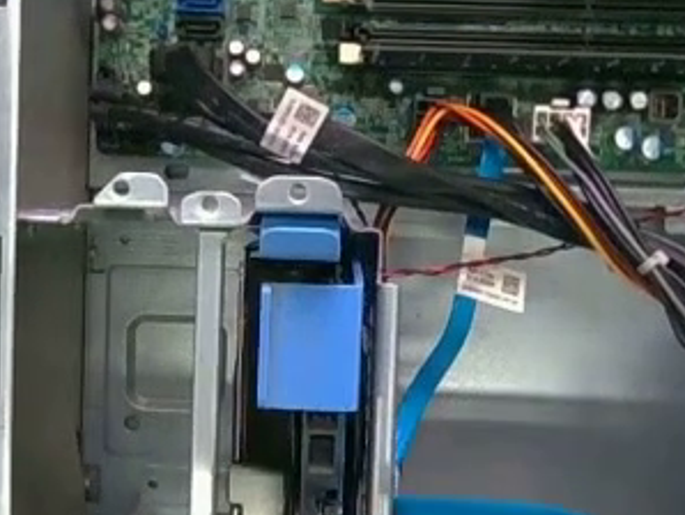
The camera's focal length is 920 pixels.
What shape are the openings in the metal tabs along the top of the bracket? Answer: Round holes
If I'm looking through this camera, how far away is the spot located at <309, 332>, in m? Answer: 0.187
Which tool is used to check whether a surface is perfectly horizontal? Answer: A spirit level is used to check whether a surface is horizontal.
How far is the point at <385, 214> from where the picture was taken, in m? Answer: 0.276
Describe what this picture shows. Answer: It shows the inside of a computer case, with a green circuit board, bundled wires, a flat blue cable and a blue plastic piece in a metal bay.
What's farther from the viewpoint: the point at <368, 175> or the point at <444, 242>? Answer: point at <444, 242>
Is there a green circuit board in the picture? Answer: Yes, a green circuit board is visible along the top.
Along the viewing direction, how far away is the point at <293, 378>, in m? Answer: 0.188
